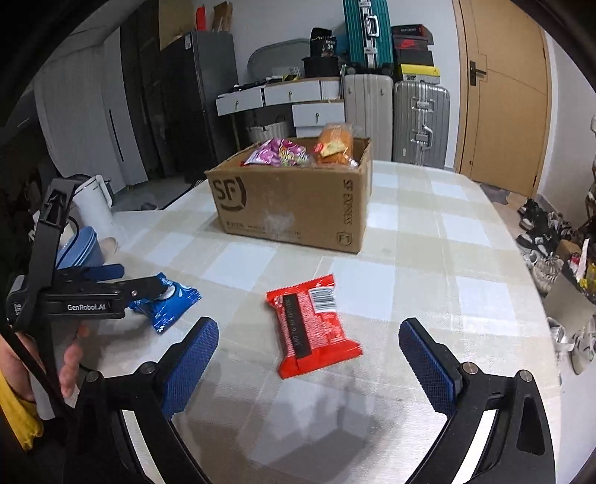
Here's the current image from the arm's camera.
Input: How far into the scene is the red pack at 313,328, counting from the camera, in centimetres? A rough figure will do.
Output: Roughly 18 cm.
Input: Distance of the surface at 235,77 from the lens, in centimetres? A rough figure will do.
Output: Roughly 163 cm.
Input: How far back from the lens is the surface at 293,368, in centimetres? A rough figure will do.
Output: Roughly 17 cm.
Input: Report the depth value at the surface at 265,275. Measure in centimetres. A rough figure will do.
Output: Roughly 26 cm.
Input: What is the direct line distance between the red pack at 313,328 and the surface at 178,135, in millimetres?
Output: Roughly 2397 mm.
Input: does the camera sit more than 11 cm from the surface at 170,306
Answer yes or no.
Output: Yes.
